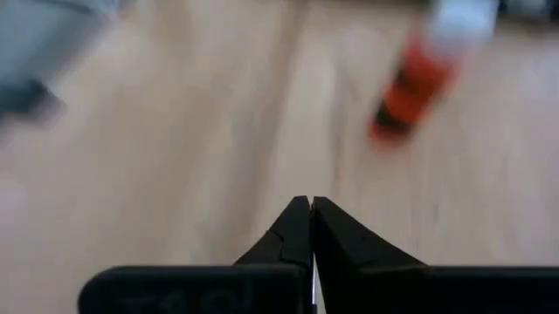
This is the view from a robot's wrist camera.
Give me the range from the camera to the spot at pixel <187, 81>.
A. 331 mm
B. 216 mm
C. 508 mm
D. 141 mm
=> B. 216 mm
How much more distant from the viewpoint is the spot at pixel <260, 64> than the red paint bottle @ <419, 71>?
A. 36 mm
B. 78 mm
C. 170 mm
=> B. 78 mm
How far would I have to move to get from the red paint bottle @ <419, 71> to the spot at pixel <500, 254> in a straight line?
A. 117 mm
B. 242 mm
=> A. 117 mm
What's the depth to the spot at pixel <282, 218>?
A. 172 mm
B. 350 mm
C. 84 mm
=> C. 84 mm
